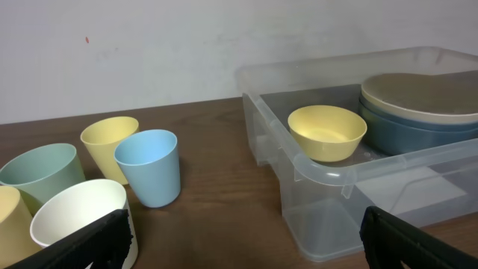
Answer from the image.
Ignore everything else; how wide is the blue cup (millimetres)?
68 mm.
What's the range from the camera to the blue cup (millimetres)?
278 mm.
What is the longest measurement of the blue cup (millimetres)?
101 mm.
